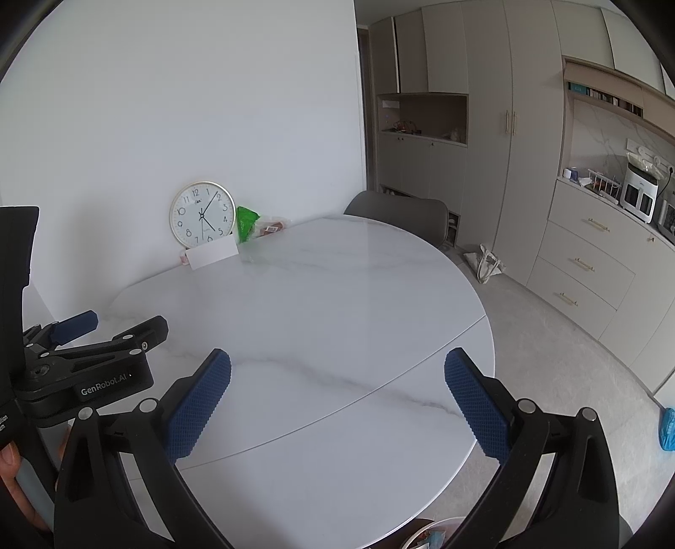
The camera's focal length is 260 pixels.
Operator: camera to point (393, 351) distance pls
Robot: 0.54 m.
Operator: Say whether point (438, 129) sits closer to the lens than point (393, 135) does. (yes/no)
Robot: yes
Operator: What's the spatial distance between point (175, 295) and point (438, 129)?
Robot: Approximately 2.50 m.
Operator: In this photo, does point (175, 295) lie less than 1 m from the point the shot was taken from? (yes/no)
Robot: yes
Operator: So how far away from us is point (315, 305) in this picture?
Robot: Roughly 0.68 m.
Operator: From this vantage point, how far off is point (496, 312)?
Robot: I'd say 1.57 m.
